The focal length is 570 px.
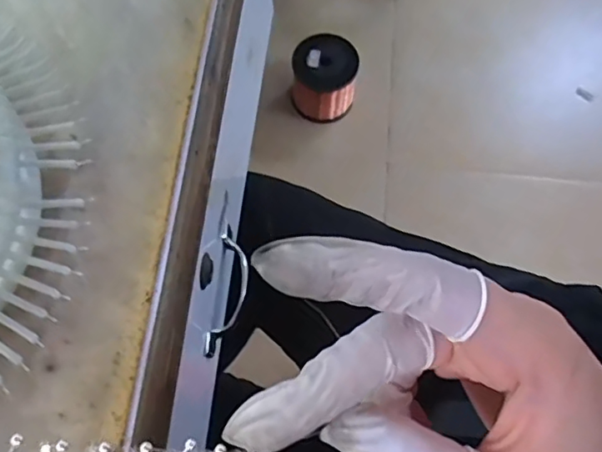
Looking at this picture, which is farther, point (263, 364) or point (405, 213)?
point (405, 213)

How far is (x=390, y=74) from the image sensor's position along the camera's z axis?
4.127 feet

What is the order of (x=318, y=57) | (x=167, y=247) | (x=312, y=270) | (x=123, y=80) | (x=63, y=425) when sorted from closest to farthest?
(x=312, y=270)
(x=63, y=425)
(x=167, y=247)
(x=123, y=80)
(x=318, y=57)

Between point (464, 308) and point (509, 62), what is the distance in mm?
1198

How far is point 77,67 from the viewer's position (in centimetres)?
31.7

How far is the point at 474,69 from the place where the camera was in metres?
1.24

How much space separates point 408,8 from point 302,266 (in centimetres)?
136.7

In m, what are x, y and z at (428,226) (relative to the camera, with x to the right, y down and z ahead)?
(0.259, 0.001, 1.148)

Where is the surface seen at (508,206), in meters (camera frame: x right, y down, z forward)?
(0.411, -0.039, 1.124)

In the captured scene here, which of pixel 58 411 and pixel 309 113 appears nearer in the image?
pixel 58 411

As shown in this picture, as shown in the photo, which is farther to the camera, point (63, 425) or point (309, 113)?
point (309, 113)

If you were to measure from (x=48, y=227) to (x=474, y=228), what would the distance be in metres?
1.01

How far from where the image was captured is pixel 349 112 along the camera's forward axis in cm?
116.9

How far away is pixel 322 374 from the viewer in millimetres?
153

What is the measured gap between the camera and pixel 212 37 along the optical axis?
1.070 ft

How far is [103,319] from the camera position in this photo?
26.9cm

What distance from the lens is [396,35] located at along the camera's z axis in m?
1.33

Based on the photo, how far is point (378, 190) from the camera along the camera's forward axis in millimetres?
1143

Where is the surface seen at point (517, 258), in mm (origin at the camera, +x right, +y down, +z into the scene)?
(445, 66, 1166)

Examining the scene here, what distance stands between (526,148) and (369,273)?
49.33 inches

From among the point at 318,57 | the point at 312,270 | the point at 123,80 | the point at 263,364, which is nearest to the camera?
the point at 312,270

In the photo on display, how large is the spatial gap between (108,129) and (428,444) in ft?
0.75

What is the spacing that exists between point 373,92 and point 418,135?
0.433ft
